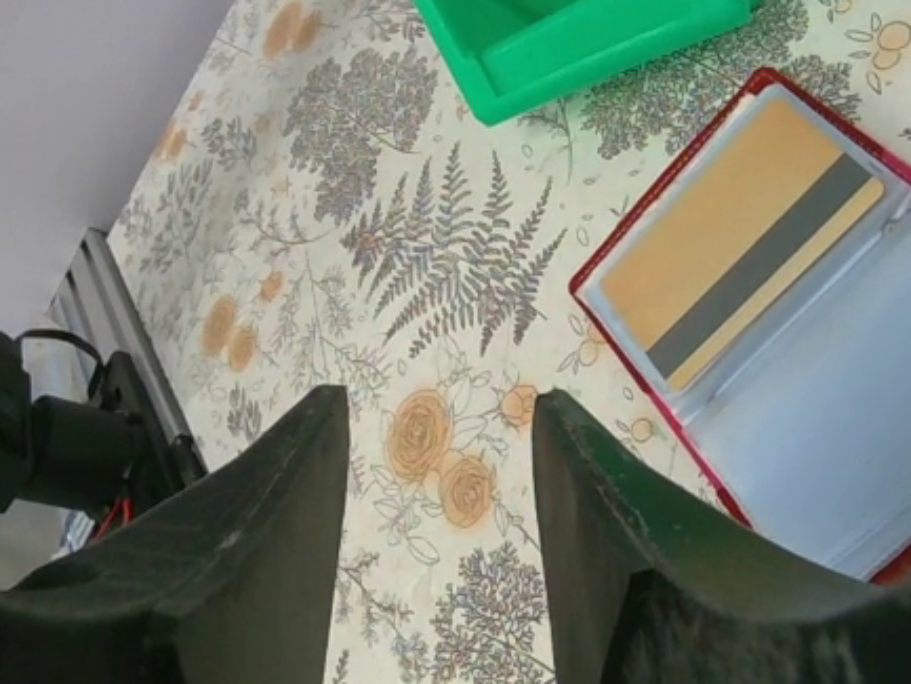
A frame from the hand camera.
Given the fingertips' 30 centimeters straight-line range, does the green bin located at column 594, row 11 lie out of range? (Y/N)
N

For the gold-tan card, the stationary target, which direction must the green bin located at column 594, row 11 be moved horizontally in the image?
Right

In the image, does the green bin located at column 594, row 11 appear up or down from the gold-tan card?
Up

